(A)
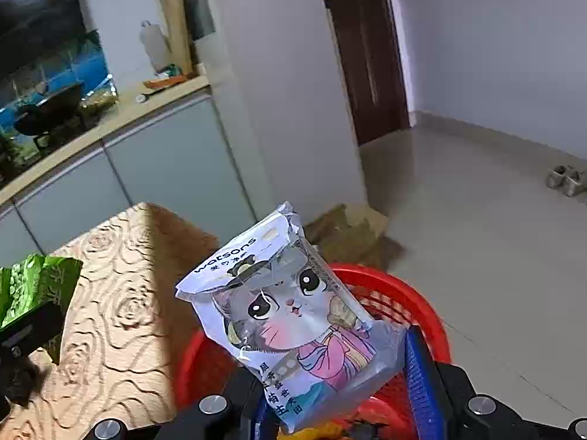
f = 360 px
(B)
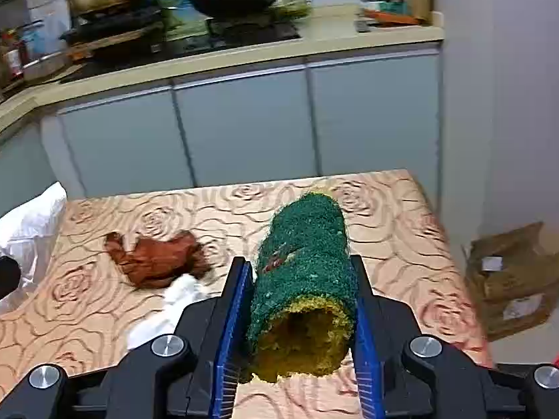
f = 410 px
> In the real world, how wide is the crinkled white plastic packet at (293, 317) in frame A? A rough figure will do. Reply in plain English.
roughly 35 mm
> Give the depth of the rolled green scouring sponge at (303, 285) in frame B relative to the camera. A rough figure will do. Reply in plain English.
It's about 94 mm away.
